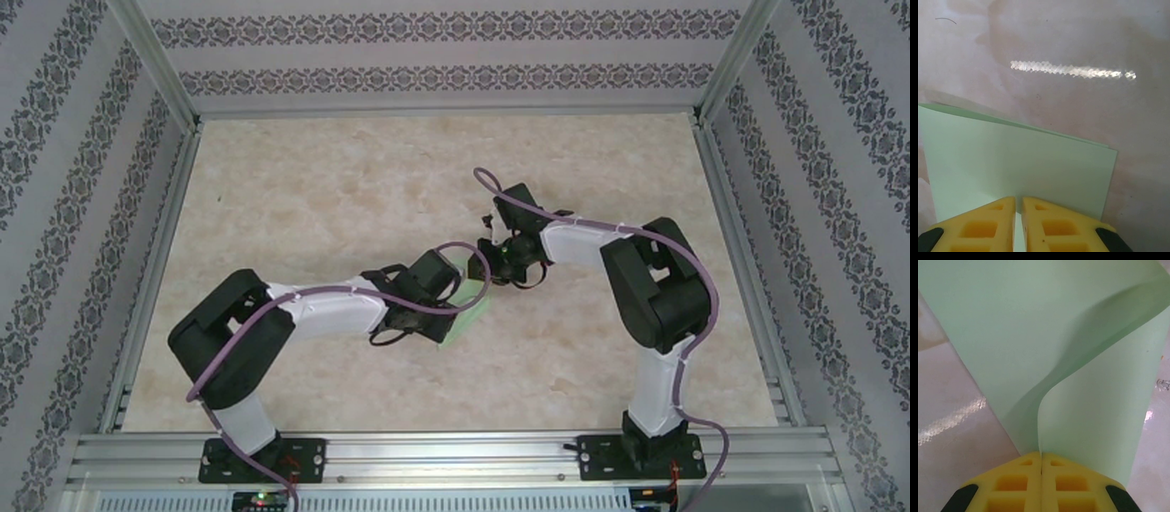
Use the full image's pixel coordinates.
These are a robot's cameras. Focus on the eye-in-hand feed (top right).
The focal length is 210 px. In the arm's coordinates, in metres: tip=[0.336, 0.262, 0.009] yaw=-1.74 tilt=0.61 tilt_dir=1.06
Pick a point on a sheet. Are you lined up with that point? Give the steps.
Sheet: at (1009, 163)
Going straight down, the gripper lands at: (1020, 206)
Gap right in the image ≈ -0.005 m
Gap up in the image ≈ 0.021 m
Image right, in the arm's axes = (cos(yaw), sin(yaw)) = (cos(-1.74), sin(-1.74)) = (-0.168, -0.986)
Image up, in the arm's axes = (-sin(yaw), cos(yaw)) = (0.986, -0.168)
Move = gap right × image right + gap up × image up = -0.005 × (-0.168, -0.986) + 0.021 × (0.986, -0.168) = (0.022, 0.001) m
Target = tip + move = (0.336, 0.262) + (0.022, 0.001) = (0.358, 0.263) m
Length of the move = √(0.022² + 0.001²) = 0.022 m
Lined up (within 0.02 m)? 0.022 ≥ 0.02, so no
